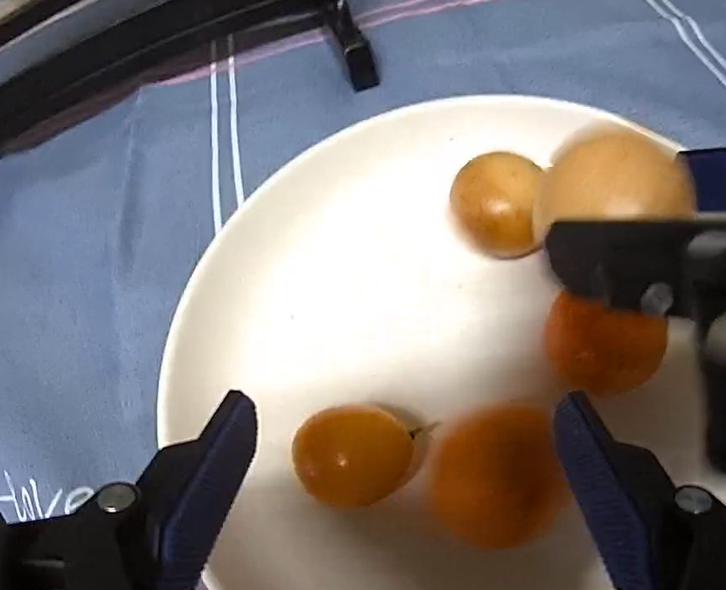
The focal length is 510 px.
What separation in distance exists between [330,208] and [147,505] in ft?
0.543

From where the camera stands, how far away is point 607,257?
0.291 feet

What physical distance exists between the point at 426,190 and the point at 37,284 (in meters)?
0.222

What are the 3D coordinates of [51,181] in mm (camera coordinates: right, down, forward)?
(-211, -72, 293)

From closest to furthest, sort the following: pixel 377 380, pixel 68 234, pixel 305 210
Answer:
pixel 377 380, pixel 305 210, pixel 68 234

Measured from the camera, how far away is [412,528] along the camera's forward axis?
0.547 feet

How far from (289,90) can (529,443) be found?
252mm

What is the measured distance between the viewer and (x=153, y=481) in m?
0.083

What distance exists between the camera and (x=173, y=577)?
0.070m

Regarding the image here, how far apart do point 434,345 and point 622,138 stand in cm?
10.9

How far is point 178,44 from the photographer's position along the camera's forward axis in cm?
29.8

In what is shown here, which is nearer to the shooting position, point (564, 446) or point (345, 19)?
point (564, 446)

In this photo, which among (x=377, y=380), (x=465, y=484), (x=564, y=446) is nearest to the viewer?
(x=564, y=446)

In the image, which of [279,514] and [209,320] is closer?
[279,514]

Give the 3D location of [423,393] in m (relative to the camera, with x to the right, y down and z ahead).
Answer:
(0.022, 0.037, 0.190)

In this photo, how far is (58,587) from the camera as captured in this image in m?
0.064

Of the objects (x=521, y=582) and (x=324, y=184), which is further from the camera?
(x=324, y=184)

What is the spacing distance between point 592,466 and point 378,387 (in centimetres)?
11.1

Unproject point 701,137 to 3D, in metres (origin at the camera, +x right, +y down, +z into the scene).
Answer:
(0.181, -0.083, 0.222)

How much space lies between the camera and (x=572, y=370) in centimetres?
16.0

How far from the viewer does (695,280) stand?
2.54 inches

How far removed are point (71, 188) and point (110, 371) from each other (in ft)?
0.456

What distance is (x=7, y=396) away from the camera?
0.219 m
